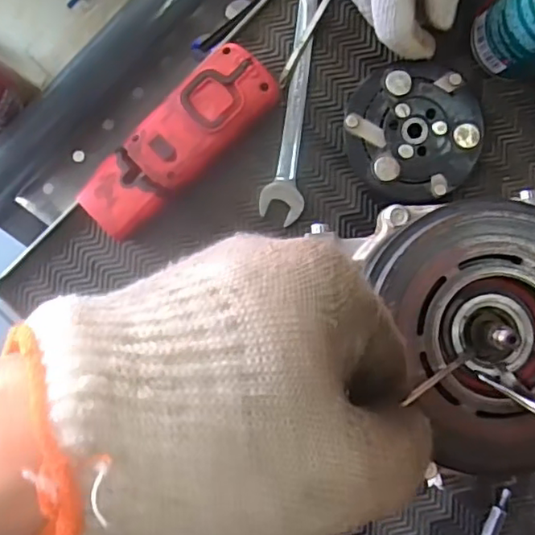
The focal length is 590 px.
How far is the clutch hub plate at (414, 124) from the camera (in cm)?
42.7
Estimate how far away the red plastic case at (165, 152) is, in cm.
42.8
